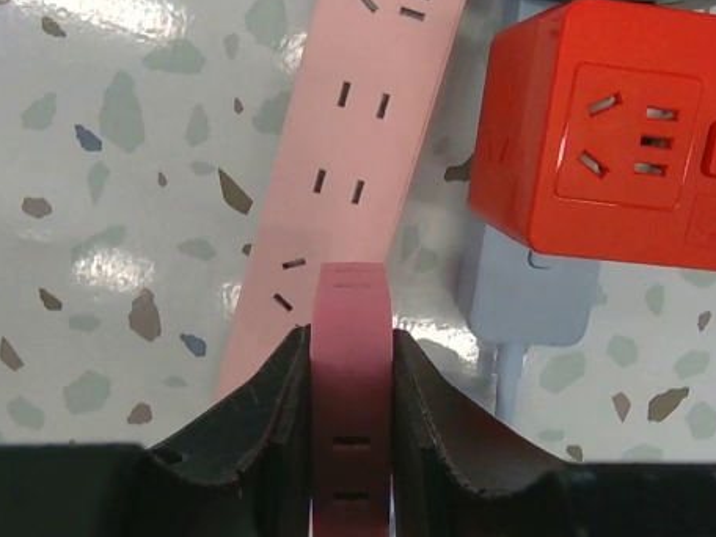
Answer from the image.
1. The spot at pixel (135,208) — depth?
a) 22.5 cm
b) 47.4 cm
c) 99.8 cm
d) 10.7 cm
a
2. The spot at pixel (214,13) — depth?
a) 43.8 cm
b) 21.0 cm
b
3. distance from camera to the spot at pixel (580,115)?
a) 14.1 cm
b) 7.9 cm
a
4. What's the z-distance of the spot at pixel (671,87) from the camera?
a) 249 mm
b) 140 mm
b
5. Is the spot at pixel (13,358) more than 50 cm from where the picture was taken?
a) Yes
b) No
b
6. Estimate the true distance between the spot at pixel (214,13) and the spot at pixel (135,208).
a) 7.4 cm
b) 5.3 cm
a
